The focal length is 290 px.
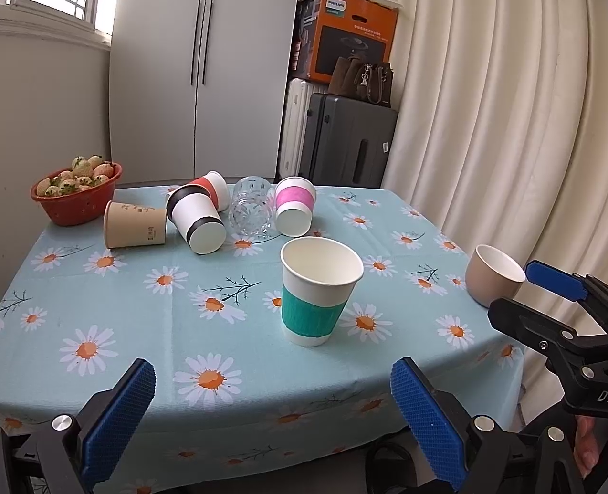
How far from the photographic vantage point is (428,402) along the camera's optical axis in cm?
7.7

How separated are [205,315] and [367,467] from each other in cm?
52.7

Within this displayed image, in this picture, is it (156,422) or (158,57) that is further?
(158,57)

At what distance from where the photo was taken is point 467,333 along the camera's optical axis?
0.34 m

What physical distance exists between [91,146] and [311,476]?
1.61 meters

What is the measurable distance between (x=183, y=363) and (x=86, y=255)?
0.25 metres

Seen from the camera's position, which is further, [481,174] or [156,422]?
[481,174]

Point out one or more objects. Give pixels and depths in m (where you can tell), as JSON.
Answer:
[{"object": "red-sleeved cup", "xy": [210, 187], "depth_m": 0.457}, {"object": "pink-sleeved cup", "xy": [295, 206], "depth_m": 0.446}, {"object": "daisy tablecloth", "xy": [131, 323], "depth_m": 0.264}, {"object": "clear glass", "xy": [251, 206]}, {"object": "teal sleeve", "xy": [313, 315], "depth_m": 0.259}, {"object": "black-banded white cup", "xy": [197, 221], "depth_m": 0.367}]

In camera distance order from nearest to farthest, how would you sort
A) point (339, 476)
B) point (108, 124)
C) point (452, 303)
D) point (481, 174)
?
point (452, 303) < point (339, 476) < point (481, 174) < point (108, 124)

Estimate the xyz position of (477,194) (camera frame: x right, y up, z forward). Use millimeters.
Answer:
(672, 216, 990)

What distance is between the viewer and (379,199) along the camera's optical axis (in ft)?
2.33

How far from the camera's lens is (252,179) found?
1.575ft

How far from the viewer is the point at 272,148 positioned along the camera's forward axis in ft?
5.70

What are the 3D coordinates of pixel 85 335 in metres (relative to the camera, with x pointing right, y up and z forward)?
(-0.226, -0.087, 0.234)

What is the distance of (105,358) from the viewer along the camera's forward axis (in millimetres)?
219

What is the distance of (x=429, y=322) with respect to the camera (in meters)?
0.35

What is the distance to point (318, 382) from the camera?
25.1cm

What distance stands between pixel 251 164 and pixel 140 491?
5.651ft
